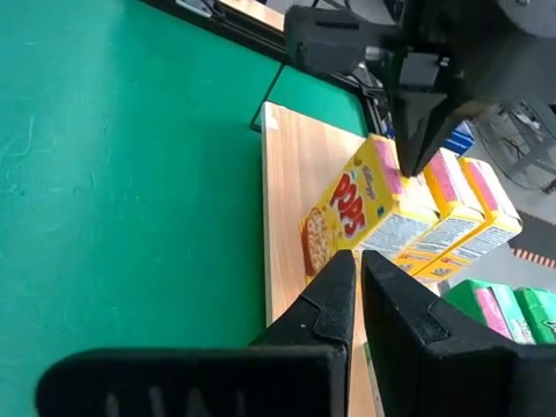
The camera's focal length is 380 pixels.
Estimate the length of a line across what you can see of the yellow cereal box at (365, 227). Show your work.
Actual size ≈ 7.9 cm
Edge pixels: (329, 186), (393, 258)
Size in pixels = √((393 - 329)² + (258 - 186)²) = 96 px
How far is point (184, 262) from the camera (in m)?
0.32
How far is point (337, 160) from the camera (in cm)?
45.6
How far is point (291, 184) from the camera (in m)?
0.39
